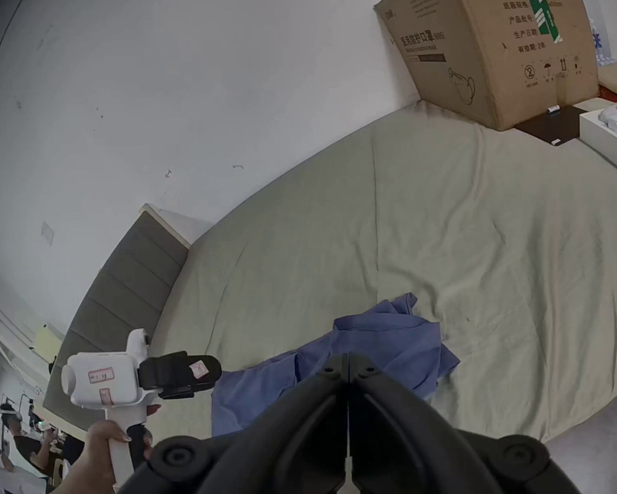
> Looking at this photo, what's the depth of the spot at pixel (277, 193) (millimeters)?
I'd say 1019 mm.
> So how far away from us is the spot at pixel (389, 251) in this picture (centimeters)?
The spot at pixel (389, 251) sits about 43.6 cm away.
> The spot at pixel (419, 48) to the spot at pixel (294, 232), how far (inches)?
roughly 31.5 in
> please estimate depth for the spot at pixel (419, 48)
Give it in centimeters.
It's roughly 63.4 cm from the lens.
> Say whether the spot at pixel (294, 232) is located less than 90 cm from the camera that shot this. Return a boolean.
True
